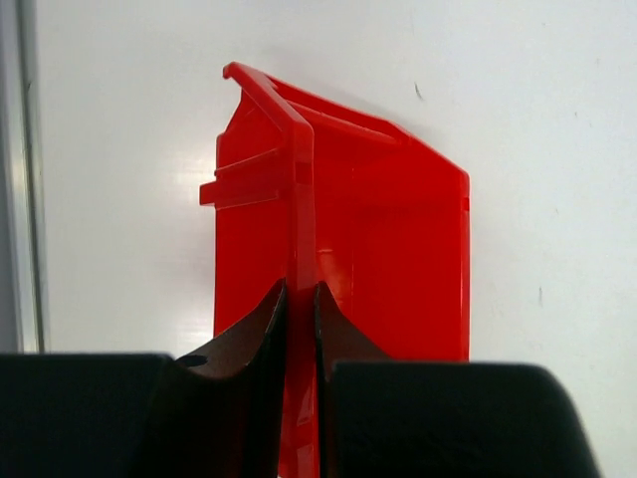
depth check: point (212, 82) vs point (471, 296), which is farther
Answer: point (471, 296)
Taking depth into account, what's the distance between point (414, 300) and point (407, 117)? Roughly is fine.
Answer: 135 millimetres
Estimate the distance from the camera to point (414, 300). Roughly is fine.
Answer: 225 millimetres
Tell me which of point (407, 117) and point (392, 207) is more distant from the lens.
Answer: point (407, 117)
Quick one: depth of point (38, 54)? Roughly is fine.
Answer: 240 millimetres
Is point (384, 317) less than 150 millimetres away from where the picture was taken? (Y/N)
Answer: N
